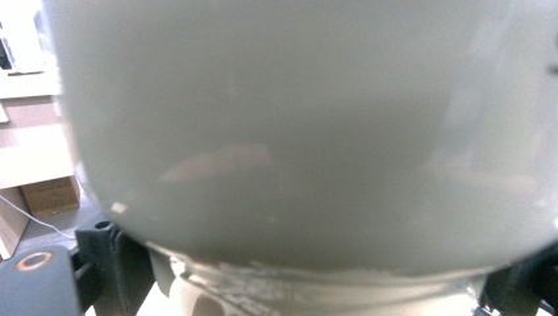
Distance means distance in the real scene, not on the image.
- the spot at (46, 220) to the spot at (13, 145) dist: 598 millimetres
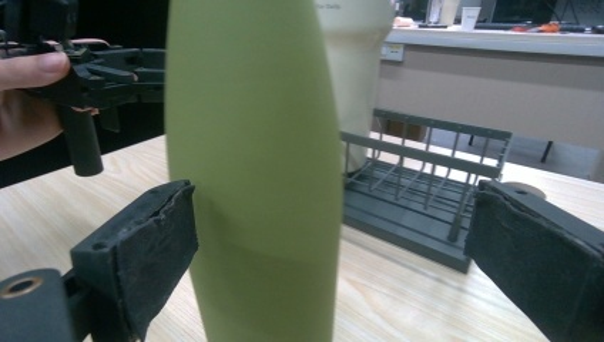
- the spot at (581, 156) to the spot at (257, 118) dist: 2592 millimetres
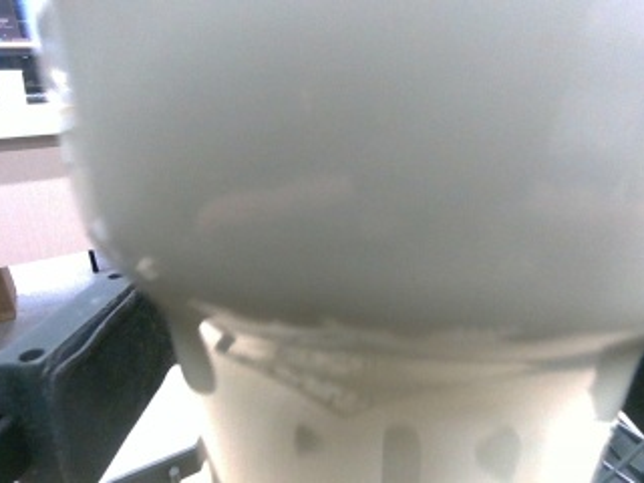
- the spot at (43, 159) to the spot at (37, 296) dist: 784 millimetres
